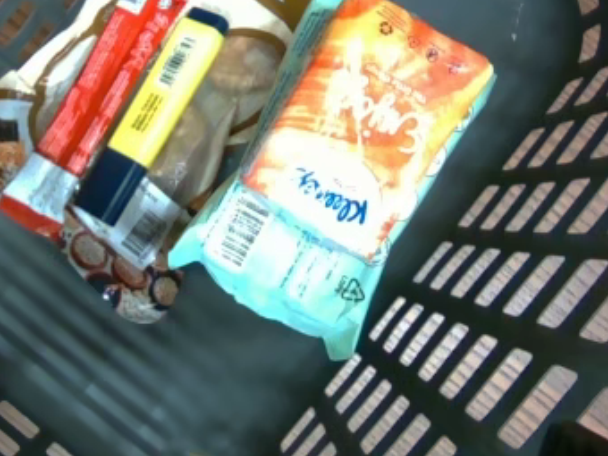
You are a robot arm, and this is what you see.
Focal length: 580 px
Side of the gripper the packet located at (351, 156) is on (as seen in the image): right
Since the packet located at (351, 156) won't move, the basket located at (576, 192) must go to the left in the image to meet it.
